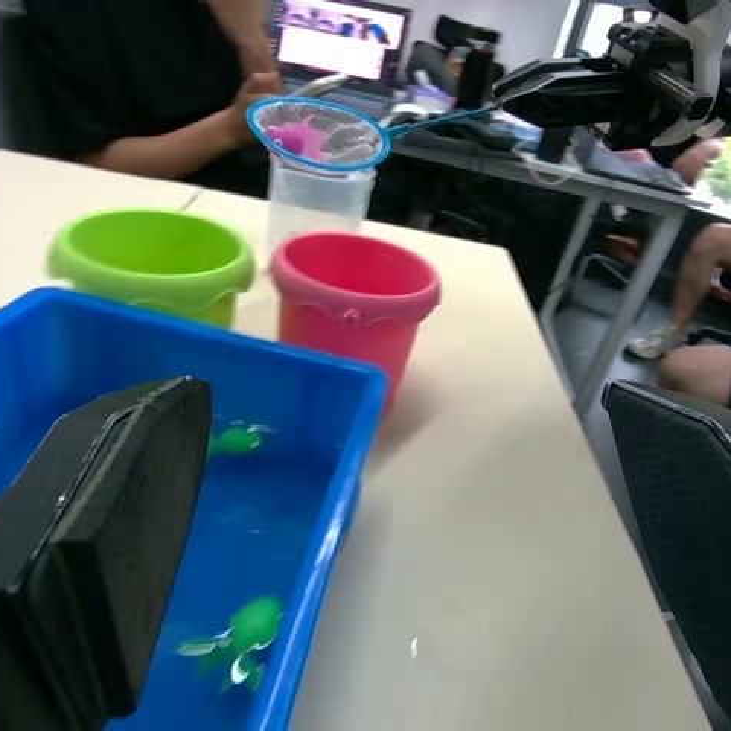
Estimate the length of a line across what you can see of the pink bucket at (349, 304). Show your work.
Actual span ≈ 10.1 cm
Edges: (269, 267), (414, 334)
Span in pixels = sqrt((414 - 269)^2 + (334 - 267)^2) = 160 px
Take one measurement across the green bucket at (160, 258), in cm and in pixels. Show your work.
Actual span ≈ 11.4 cm
Edges: (58, 233), (252, 282)
Span in pixels = sqrt((252 - 58)^2 + (282 - 233)^2) = 200 px
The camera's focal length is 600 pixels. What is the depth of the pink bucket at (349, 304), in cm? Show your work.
Distance = focal length * actual span / span in pixels = 600 * 10.1 / 160 = 37.9 cm
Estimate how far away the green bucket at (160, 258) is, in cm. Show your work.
Distance = focal length * actual span / span in pixels = 600 * 11.4 / 200 = 34.2 cm
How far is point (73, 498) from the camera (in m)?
0.060
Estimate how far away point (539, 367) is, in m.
0.520
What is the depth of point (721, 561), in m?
0.069
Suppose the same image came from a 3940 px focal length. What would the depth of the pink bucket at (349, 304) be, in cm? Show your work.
Distance = focal length * actual span / span in pixels = 3940 * 10.1 / 160 = 248.7 cm
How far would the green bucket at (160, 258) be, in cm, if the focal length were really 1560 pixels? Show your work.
Distance = focal length * actual span / span in pixels = 1560 * 11.4 / 200 = 88.9 cm
